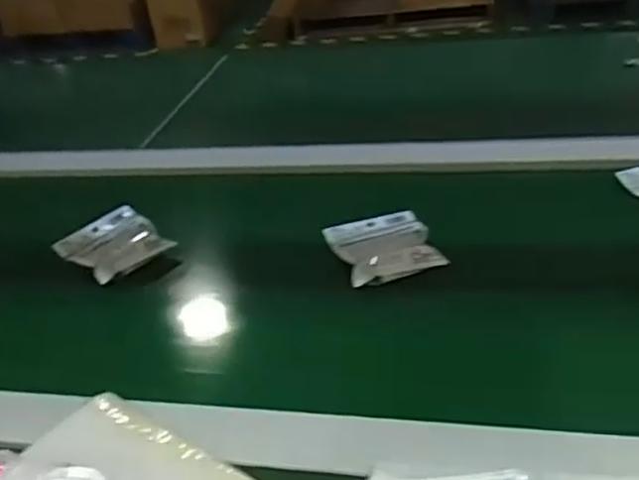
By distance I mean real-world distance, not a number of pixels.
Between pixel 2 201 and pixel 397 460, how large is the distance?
1.487ft

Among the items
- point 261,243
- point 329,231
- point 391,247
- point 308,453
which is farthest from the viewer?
point 261,243

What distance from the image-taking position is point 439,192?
3.472 ft

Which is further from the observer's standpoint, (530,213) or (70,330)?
(530,213)

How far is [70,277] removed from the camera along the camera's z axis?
29.06 inches

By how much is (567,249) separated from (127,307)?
2.201ft

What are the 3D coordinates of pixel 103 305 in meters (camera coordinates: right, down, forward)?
(-0.247, 0.075, 0.765)

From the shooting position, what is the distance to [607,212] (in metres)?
1.02

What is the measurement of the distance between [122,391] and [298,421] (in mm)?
356

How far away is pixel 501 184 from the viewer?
1051mm

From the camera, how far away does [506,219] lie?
106.1 centimetres

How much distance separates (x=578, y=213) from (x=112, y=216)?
2.268 feet

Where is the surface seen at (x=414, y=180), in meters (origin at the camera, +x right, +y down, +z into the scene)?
(0.149, -0.093, 1.051)

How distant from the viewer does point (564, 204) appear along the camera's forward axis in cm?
104.1

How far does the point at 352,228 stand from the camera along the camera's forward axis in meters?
0.74

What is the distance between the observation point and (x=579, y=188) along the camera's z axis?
1.03 m

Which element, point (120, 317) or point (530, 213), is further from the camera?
point (530, 213)

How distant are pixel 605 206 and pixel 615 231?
4.1 centimetres

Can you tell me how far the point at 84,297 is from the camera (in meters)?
0.75

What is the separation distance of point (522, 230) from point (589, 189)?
11.7 centimetres

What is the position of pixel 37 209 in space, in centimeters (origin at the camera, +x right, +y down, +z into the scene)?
(-29.7, -3.2, 70.5)

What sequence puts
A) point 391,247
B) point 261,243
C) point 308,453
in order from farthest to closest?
1. point 261,243
2. point 391,247
3. point 308,453

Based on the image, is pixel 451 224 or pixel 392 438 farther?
pixel 451 224
